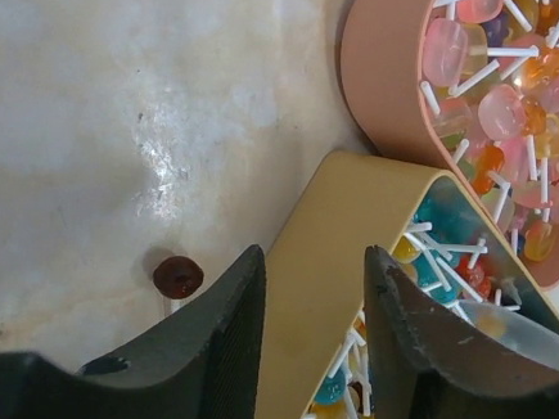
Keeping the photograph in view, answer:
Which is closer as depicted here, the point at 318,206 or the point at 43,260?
the point at 43,260

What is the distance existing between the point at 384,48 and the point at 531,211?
0.488 ft

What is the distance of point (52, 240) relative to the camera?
0.527 ft

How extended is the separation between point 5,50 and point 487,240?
0.184 meters

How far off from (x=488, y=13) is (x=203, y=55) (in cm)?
10.4

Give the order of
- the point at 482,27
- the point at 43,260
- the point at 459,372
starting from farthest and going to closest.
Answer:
the point at 482,27, the point at 43,260, the point at 459,372

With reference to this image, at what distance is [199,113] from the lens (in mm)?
180

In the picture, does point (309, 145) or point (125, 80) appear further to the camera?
point (309, 145)

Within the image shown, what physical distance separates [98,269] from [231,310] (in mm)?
85

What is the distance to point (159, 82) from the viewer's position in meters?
0.169

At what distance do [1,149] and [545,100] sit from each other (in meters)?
0.208

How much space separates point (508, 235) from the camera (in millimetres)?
280

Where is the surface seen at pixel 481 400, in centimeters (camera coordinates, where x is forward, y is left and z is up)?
(4.5, -1.7, -1.6)

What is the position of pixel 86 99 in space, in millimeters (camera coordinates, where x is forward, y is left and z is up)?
(157, 54, 31)

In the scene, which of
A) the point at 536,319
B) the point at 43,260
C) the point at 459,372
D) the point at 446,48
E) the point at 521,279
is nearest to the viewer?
the point at 459,372

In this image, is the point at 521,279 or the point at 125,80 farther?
the point at 521,279

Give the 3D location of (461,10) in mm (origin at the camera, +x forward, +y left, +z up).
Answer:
(189, -65, 70)

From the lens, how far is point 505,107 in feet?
0.697

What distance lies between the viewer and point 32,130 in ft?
0.493

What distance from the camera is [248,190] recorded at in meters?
0.199

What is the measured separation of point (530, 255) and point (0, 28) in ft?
0.866

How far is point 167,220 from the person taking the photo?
18.2 cm

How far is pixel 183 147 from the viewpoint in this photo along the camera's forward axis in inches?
7.06
